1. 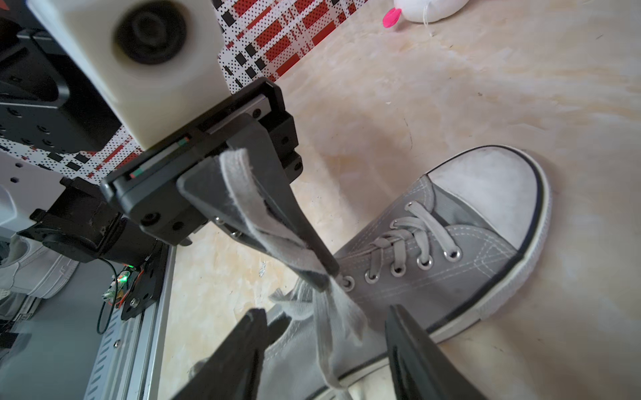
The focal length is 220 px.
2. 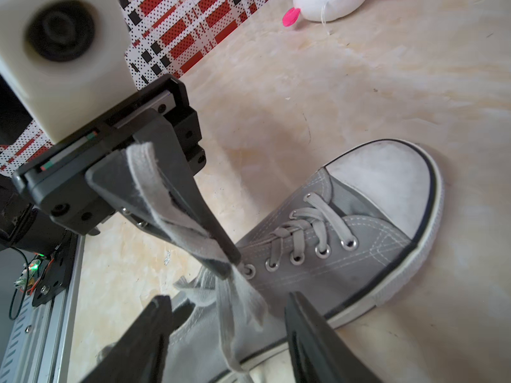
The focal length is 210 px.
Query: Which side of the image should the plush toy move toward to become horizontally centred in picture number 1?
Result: left
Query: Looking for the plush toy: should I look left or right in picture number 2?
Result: right
